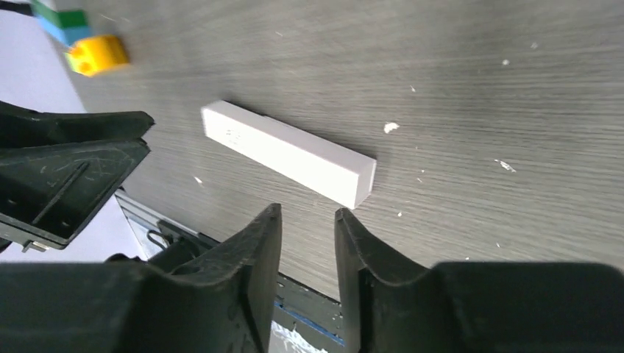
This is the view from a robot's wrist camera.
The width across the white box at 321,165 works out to 1.3 in.
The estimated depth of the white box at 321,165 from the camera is 8.1 in.
